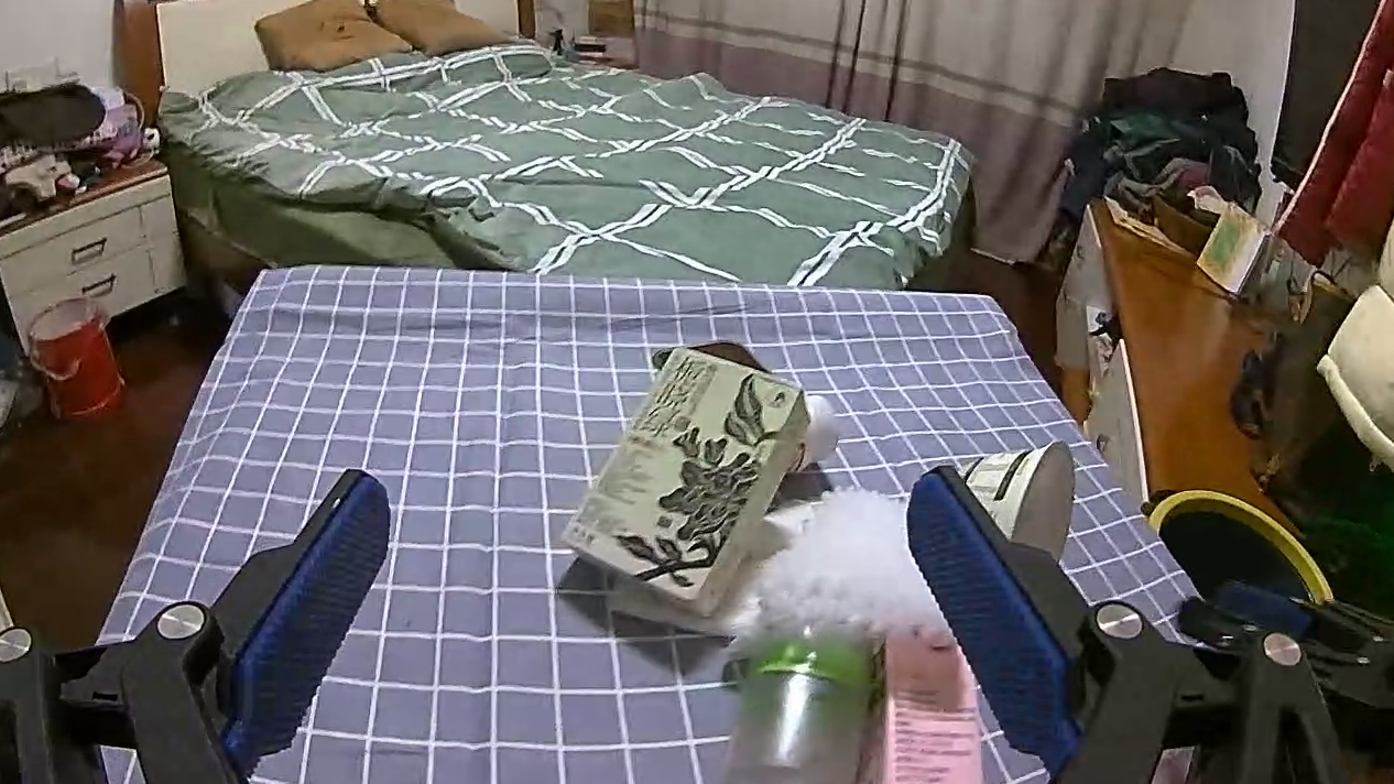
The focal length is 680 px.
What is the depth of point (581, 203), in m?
1.253
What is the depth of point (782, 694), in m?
0.212
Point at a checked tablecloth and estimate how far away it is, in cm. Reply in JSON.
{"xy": [447, 409], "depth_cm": 41.7}
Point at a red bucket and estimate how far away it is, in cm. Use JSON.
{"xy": [73, 344], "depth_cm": 122.0}
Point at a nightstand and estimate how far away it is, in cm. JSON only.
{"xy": [85, 243], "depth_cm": 135.9}
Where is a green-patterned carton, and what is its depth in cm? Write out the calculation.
Position in the image: (692, 493)
Endpoints: (620, 438), (766, 513)
Size in pixels = √((766 − 620)² + (513 − 438)²) = 164 px
Actual size ≈ 7.9 cm
Distance = focal length × actual size ÷ size in pixels = 680 × 7.9 ÷ 164 = 32.8 cm
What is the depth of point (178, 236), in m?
1.630
